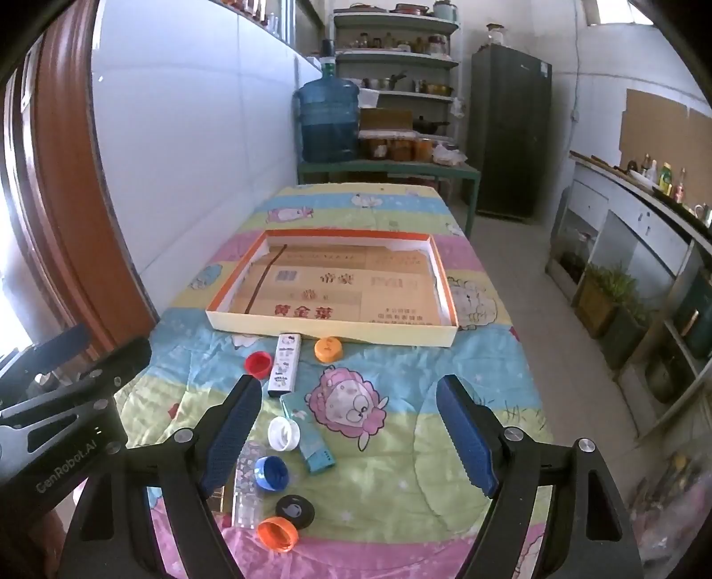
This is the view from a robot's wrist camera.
- Give me the depth of point (454, 291).
A) 191 mm
B) 381 mm
- B)
- From where this photo was taken, how far away is point (484, 230)?
A) 5284 mm
B) 1786 mm
C) 3072 mm
D) 9087 mm
- B)
- Is point (150, 254) more distant from the camera than 150 mm?
A) Yes
B) No
- A)
